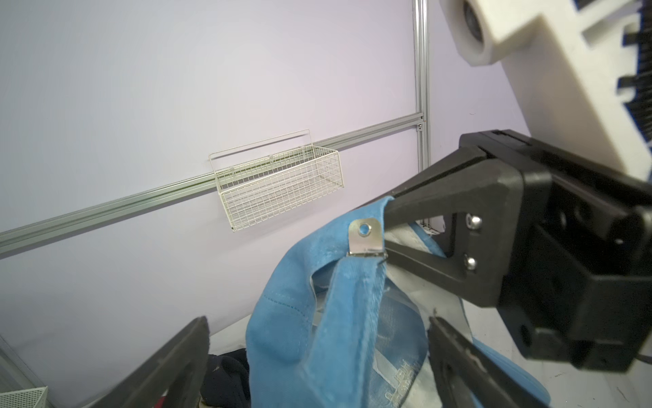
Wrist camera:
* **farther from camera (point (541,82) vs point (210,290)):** point (210,290)
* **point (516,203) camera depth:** 8.8 centimetres
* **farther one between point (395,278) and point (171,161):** point (171,161)
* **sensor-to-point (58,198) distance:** 44.4 centimetres
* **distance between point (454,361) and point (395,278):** 5.3 centimetres
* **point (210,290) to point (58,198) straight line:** 36.3 centimetres
